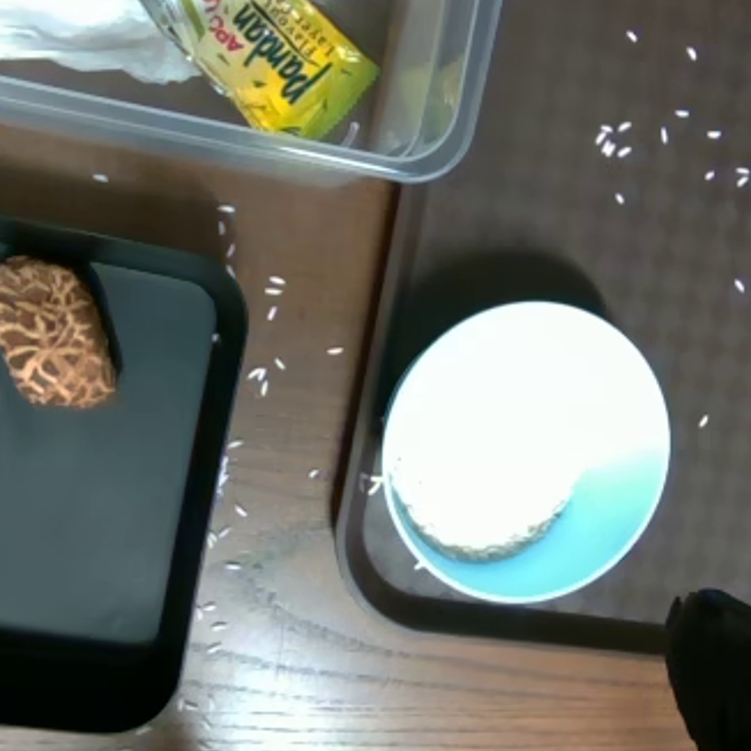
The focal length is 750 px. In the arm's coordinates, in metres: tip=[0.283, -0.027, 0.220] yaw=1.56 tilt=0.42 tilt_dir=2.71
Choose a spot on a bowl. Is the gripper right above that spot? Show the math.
Bowl: at (528, 388)
Where the gripper would land: (217, 410)
Error right in the image: about 0.133 m
Error up in the image: about 0.009 m
Image right, in the arm's axes = (cos(yaw), sin(yaw)) = (cos(1.56), sin(1.56)) = (0.011, 1.000)
Image up, in the arm's axes = (-sin(yaw), cos(yaw)) = (-1.000, 0.011)
Move = error right * image right + error up * image up = 0.133 * (0.011, 1.000) + 0.009 * (-1.000, 0.011) = (-0.008, 0.133) m
Goal = tip + move = (0.283, -0.027) + (-0.008, 0.133) = (0.275, 0.106) m
Distance to move = sqrt((-0.008)^2 + 0.133^2) = 0.133 m
Lined up (within 0.02 m)? 0.133 >= 0.02, so no
